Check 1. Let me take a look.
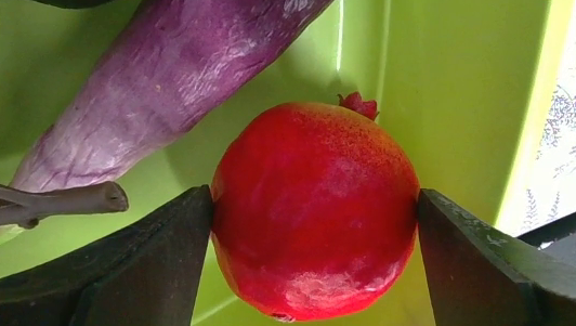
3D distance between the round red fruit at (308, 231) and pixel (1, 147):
11.2cm
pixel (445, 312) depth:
11.3cm
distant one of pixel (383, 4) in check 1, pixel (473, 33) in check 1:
pixel (383, 4) in check 1
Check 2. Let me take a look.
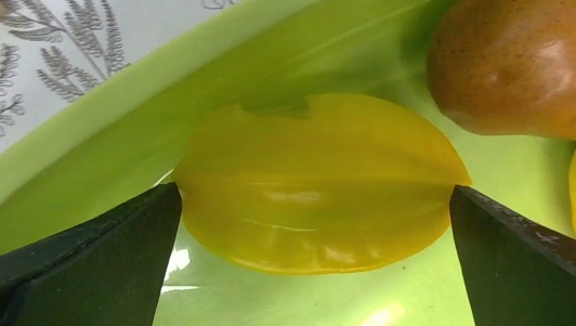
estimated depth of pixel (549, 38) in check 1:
11.2cm
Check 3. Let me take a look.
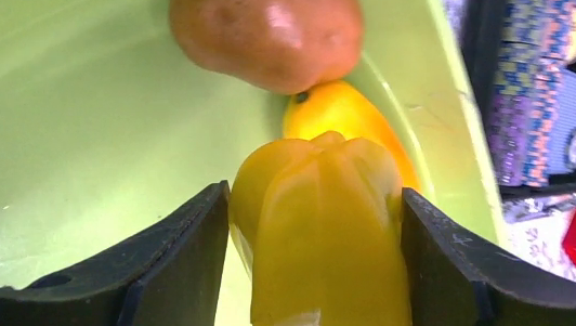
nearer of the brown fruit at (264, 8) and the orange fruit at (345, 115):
the brown fruit
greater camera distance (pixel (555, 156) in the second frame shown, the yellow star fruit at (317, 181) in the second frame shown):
pixel (555, 156) in the second frame shown
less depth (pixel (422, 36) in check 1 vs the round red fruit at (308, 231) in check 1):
the round red fruit at (308, 231) in check 1
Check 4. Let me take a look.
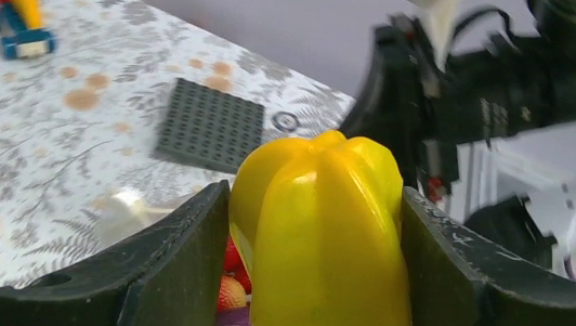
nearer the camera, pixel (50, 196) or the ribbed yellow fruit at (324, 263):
the ribbed yellow fruit at (324, 263)
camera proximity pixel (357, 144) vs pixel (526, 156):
pixel (357, 144)
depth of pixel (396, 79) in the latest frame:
24.8cm
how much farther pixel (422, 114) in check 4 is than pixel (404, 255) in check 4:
13.1cm
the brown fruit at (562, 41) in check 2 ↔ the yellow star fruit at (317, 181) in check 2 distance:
8.7cm
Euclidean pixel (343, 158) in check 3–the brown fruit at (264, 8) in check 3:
8.9cm
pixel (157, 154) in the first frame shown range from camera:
18.0cm
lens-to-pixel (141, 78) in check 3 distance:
21.4cm
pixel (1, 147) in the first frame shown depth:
16.6cm
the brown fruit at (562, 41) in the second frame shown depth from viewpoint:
13.6cm
